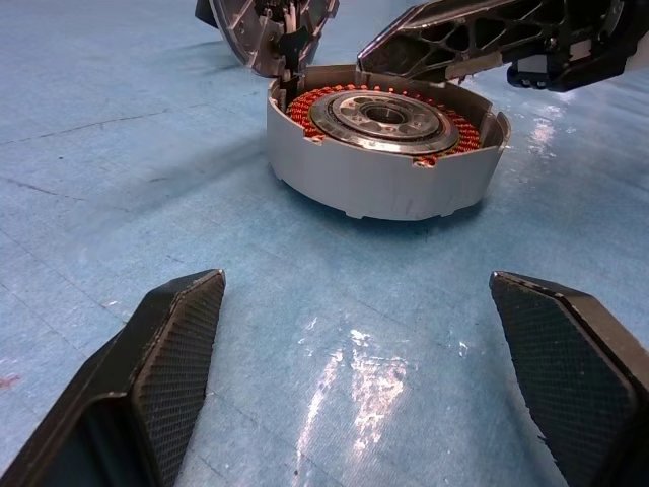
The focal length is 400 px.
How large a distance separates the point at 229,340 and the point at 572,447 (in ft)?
0.252

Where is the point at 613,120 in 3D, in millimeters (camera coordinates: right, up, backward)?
(208, 92, -282)

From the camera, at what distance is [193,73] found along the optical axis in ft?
0.811

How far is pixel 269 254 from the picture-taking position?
0.427ft

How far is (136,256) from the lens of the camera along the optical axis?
0.121m

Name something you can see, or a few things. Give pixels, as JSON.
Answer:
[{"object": "housing", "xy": [384, 152]}]

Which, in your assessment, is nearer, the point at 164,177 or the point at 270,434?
the point at 270,434

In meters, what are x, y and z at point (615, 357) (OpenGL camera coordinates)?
(0.045, -0.017, -0.061)

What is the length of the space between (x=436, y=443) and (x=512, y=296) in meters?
0.038

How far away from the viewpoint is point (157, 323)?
72mm

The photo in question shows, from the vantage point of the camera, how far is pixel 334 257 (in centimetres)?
13.3

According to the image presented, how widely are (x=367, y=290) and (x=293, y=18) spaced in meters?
0.113

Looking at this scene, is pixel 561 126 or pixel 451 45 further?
pixel 561 126

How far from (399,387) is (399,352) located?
10 mm

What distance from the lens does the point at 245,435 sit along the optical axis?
86 millimetres

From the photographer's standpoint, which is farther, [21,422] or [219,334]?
[219,334]

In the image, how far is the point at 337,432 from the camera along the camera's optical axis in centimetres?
8.9

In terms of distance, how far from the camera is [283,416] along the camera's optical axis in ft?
0.297
